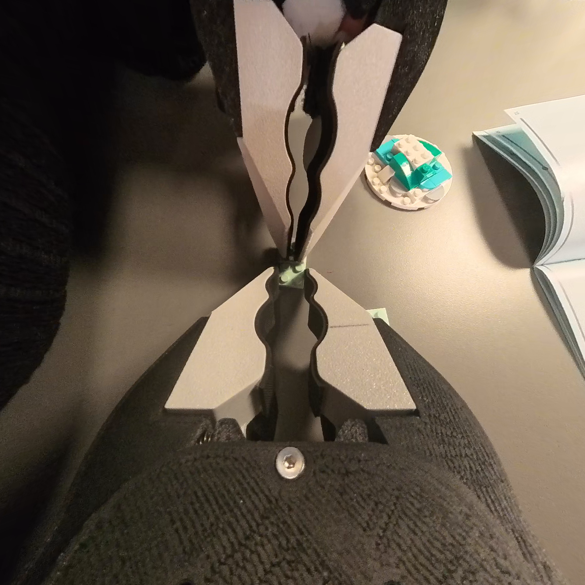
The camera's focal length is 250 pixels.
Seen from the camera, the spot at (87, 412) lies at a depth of 12.9 centimeters.
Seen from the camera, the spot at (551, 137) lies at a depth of 15.6 centimeters.
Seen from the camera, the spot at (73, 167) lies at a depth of 17.1 centimeters.
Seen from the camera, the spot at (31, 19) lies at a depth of 10.9 centimeters.
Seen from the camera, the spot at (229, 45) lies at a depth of 8.9 centimeters.
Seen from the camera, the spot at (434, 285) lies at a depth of 15.7 centimeters.
